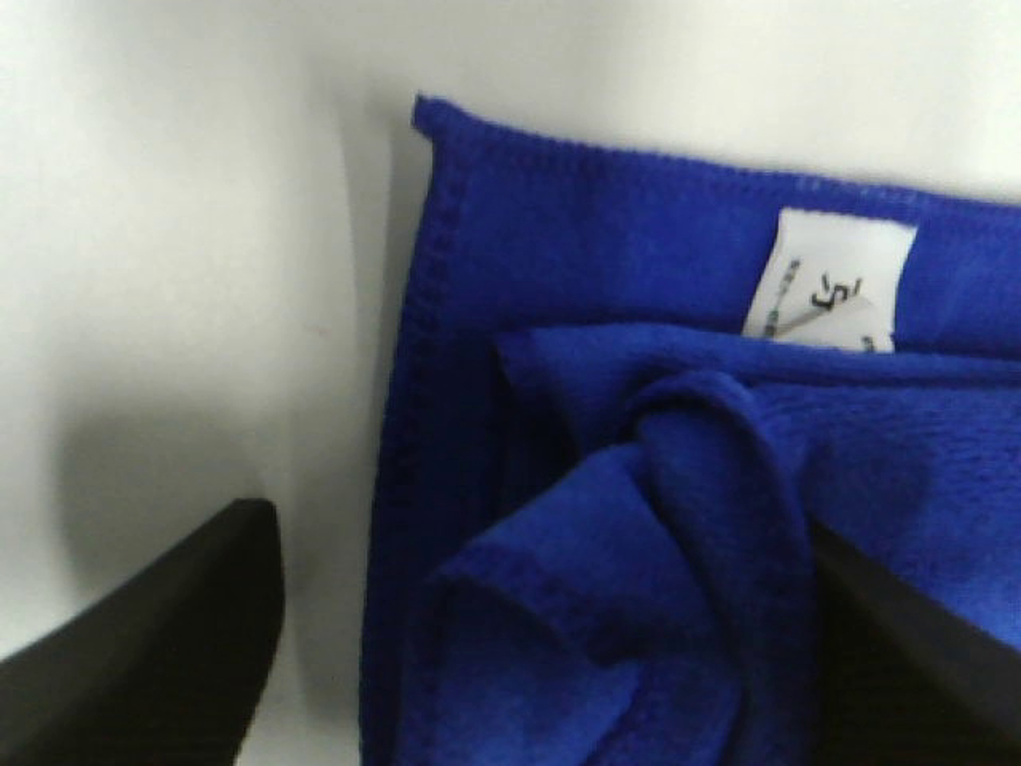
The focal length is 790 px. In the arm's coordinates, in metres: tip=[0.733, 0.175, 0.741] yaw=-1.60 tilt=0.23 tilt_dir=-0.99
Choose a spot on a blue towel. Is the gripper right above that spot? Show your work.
Blue towel: at (608, 466)
Spot straight below the gripper: (507, 555)
Offset right in the image ~ 0.009 m
Offset up in the image ~ 0.021 m
Image right, in the arm's axes = (cos(yaw), sin(yaw)) = (cos(-1.60), sin(-1.60)) = (-0.029, -1.000)
Image up, in the arm's axes = (-sin(yaw), cos(yaw)) = (1.000, -0.029)
Move = offset right * image right + offset up * image up = 0.009 * (-0.029, -1.000) + 0.021 * (1.000, -0.029) = (0.021, -0.010) m
New position = tip + move = (0.733, 0.175) + (0.021, -0.010) = (0.754, 0.165) m
Distance to move = sqrt(0.021**2 + (-0.010)**2) = 0.023 m
Lined up (within 0.02 m)? 0.023 >= 0.02, so no
